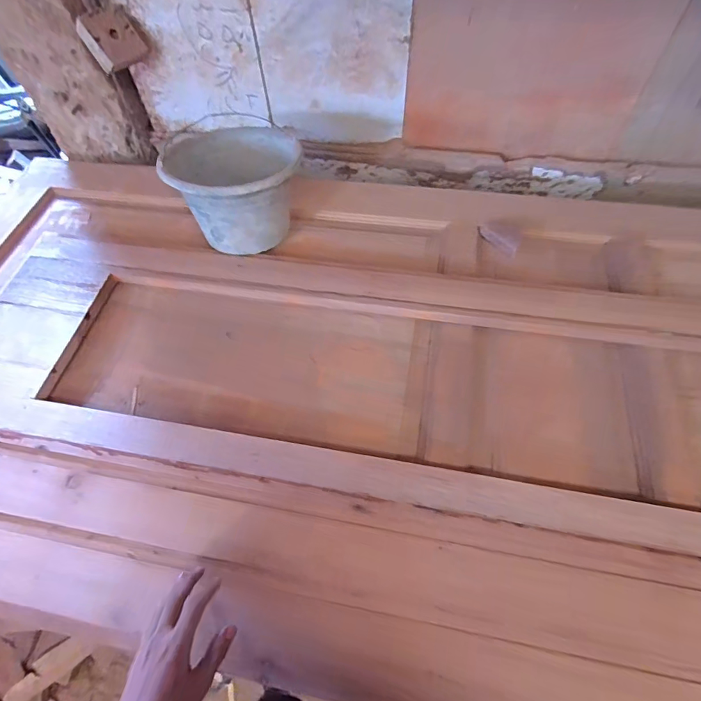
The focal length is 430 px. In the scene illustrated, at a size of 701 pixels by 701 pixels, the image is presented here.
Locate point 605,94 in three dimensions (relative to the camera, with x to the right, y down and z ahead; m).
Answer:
(0.514, -0.517, 0.858)

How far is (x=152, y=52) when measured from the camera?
929 millimetres

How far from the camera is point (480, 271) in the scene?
2.596 ft

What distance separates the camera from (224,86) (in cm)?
97.6

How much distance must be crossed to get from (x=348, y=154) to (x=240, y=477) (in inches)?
32.84

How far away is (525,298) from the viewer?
2.436 feet

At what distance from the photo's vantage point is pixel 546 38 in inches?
31.60

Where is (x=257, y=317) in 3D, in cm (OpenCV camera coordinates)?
(-16.5, -5.8, 75.4)

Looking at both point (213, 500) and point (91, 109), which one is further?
point (91, 109)

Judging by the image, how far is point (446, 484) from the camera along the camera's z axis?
580mm

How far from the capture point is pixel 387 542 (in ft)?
1.78

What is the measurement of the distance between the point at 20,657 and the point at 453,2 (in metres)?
2.00

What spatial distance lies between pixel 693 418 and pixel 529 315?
273 millimetres

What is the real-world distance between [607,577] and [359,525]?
309mm

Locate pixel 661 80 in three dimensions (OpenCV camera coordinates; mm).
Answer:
(599, -520, 819)

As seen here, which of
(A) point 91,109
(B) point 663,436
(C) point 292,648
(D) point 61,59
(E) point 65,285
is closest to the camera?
(C) point 292,648

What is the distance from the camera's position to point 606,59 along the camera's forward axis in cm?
80.8

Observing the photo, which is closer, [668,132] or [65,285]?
[65,285]

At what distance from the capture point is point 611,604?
0.52m

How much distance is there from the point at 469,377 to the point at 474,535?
0.24 m

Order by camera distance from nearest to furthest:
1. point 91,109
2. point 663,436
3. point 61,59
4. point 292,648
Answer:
1. point 292,648
2. point 663,436
3. point 61,59
4. point 91,109

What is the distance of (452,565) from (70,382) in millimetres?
645

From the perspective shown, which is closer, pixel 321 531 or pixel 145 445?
pixel 321 531
